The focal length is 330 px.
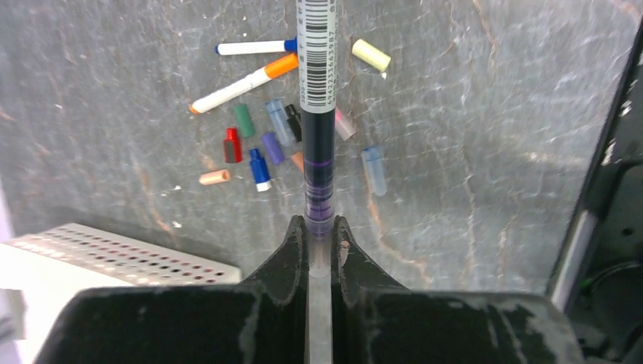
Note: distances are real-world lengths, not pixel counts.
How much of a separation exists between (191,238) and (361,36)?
0.947 ft

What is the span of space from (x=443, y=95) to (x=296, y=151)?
0.138 meters

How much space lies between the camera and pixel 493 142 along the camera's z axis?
0.256 metres

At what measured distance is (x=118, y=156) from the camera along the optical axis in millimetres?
386

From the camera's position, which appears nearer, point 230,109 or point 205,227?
point 230,109

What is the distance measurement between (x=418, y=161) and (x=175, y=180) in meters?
0.265

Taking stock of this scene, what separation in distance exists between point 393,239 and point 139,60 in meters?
0.315

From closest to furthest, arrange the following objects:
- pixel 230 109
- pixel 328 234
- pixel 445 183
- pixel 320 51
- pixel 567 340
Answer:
pixel 567 340
pixel 320 51
pixel 328 234
pixel 445 183
pixel 230 109

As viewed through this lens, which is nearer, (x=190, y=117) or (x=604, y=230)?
(x=604, y=230)

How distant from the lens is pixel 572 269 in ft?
0.861

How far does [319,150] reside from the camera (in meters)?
0.097

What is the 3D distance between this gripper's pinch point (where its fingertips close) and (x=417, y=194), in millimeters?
159

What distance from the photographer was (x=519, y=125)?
24.7 centimetres

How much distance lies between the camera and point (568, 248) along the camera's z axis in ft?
0.852

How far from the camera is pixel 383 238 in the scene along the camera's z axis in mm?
308

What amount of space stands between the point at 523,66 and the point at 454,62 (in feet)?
0.156

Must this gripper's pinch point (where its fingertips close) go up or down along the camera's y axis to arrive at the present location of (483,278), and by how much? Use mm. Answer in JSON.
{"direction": "down", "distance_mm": 66}

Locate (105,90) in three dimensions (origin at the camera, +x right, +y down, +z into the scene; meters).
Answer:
(-0.249, -0.104, 0.365)

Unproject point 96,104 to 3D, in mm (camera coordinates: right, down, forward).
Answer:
(-265, -91, 374)

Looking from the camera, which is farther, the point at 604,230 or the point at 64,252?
the point at 64,252

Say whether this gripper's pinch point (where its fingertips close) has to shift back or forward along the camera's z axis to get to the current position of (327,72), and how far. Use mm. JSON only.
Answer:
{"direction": "back", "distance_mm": 68}

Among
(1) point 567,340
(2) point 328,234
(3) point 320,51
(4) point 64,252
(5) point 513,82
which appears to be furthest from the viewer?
(4) point 64,252

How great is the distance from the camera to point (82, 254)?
14.26 inches

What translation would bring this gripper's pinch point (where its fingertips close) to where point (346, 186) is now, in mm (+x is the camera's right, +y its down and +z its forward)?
(21, -16, 155)

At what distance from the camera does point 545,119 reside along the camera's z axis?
0.240 meters

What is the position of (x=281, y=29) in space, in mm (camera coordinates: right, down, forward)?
(-39, -134, 283)

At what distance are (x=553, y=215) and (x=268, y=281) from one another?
0.864 feet
